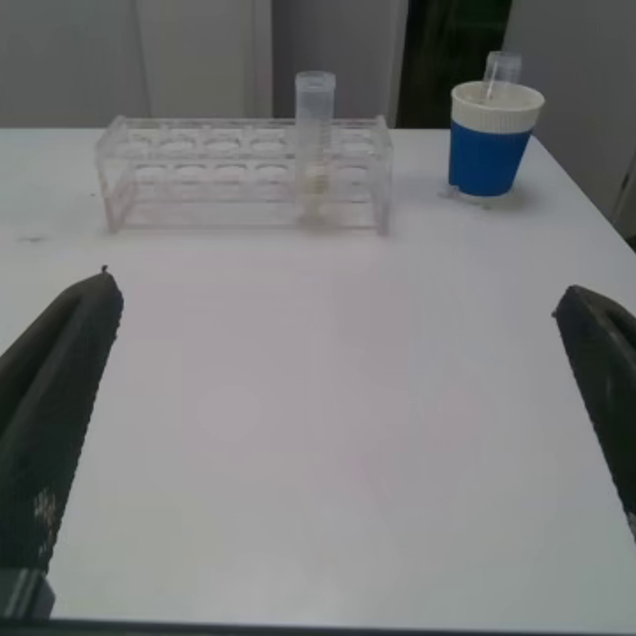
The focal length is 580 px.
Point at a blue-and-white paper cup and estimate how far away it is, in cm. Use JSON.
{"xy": [493, 126], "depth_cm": 47.9}
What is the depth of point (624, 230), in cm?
165.2
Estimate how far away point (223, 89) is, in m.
1.13
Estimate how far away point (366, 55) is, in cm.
116.3
